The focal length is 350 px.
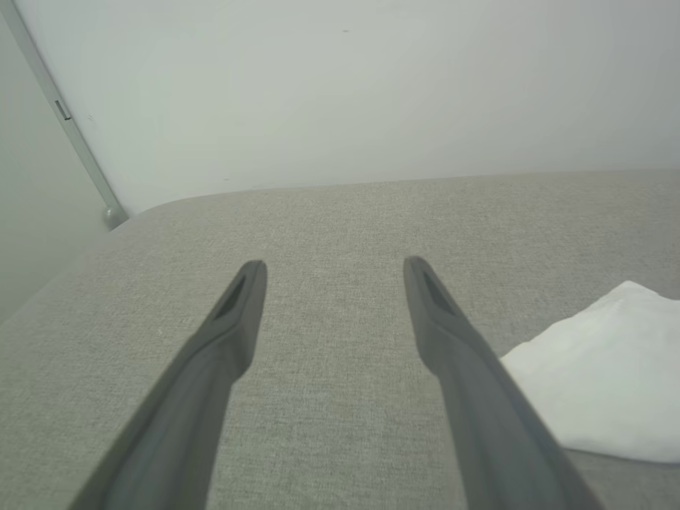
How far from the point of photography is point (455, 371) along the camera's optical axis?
70mm

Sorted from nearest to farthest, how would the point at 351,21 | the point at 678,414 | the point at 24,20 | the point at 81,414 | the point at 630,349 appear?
1. the point at 678,414
2. the point at 630,349
3. the point at 81,414
4. the point at 351,21
5. the point at 24,20

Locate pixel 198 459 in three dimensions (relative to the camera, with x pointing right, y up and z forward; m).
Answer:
(-0.026, -0.037, 0.064)

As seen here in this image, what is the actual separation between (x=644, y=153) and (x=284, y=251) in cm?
61.8

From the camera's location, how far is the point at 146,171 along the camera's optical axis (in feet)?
2.34

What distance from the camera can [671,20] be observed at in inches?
16.79

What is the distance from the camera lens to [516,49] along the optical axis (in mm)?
482

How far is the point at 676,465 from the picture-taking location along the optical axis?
5.66 inches

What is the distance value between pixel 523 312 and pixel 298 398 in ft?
0.49

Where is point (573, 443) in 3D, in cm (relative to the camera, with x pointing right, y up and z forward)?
(11.0, -8.9, 15.8)

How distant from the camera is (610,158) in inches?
21.64

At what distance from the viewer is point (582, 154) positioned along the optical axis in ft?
1.82

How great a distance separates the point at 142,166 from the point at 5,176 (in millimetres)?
216

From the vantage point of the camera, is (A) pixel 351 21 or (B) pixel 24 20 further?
(B) pixel 24 20

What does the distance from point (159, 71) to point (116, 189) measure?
298 mm

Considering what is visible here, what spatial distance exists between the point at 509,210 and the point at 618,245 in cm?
9.4

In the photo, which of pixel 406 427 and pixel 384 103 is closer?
pixel 406 427

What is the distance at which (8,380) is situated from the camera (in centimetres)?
25.0

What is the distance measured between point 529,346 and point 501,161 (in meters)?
0.47

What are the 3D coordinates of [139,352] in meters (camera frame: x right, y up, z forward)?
(-0.139, -0.068, 0.245)

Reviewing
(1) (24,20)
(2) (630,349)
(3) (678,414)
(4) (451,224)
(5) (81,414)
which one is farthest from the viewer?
(1) (24,20)

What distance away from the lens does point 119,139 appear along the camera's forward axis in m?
0.68

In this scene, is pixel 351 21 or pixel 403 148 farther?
pixel 403 148
